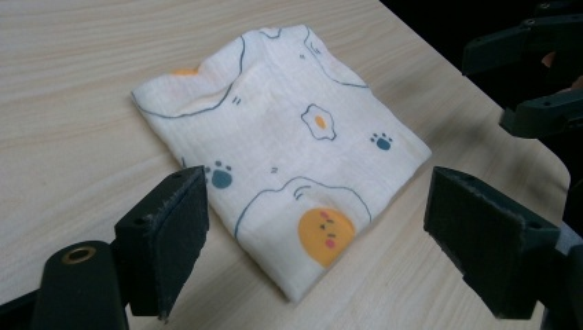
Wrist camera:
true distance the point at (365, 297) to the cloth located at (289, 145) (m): 0.095
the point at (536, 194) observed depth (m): 0.275
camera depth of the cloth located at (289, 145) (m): 0.181
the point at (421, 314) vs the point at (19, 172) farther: point at (421, 314)
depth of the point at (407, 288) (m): 0.173
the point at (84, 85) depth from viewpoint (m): 0.166
